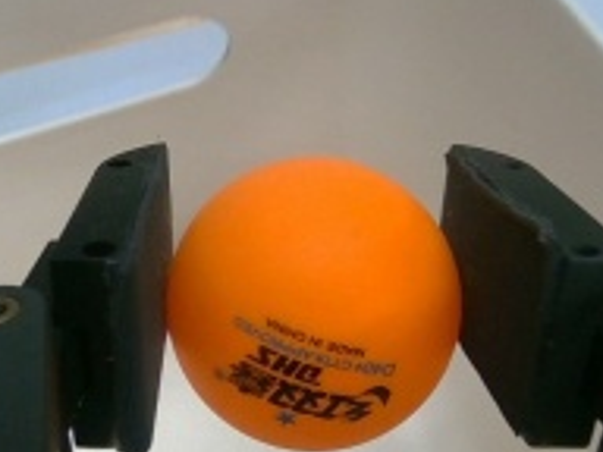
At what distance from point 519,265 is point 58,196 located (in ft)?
0.505

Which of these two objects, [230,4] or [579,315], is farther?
[230,4]

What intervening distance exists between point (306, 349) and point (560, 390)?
3.3 cm

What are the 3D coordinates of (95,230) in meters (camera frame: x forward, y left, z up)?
(0.086, 0.027, -0.001)

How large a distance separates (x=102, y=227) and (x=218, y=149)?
13.1 centimetres

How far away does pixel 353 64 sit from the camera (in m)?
0.196

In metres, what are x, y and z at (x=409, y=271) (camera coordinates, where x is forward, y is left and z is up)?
(0.098, -0.015, -0.007)

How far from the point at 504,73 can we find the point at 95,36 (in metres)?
0.095

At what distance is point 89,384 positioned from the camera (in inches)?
3.31

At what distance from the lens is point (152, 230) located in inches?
3.79

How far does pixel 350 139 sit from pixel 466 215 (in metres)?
0.119

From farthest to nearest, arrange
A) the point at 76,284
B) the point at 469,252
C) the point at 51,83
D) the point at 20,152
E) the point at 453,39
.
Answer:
the point at 51,83 > the point at 20,152 > the point at 453,39 > the point at 469,252 > the point at 76,284

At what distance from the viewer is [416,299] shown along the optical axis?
9.7 centimetres

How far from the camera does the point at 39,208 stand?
0.205 m

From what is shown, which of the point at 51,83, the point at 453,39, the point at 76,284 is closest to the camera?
the point at 76,284

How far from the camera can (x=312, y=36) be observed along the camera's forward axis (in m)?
0.187

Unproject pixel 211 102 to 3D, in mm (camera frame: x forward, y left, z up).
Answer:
(199, 26, 36)

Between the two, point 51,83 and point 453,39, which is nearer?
point 453,39

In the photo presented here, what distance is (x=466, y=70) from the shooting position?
0.164 meters

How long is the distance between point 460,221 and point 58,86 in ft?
0.779

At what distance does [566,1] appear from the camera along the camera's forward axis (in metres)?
0.132

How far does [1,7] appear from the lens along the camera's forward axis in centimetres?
14.7

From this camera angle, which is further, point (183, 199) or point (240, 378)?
point (183, 199)
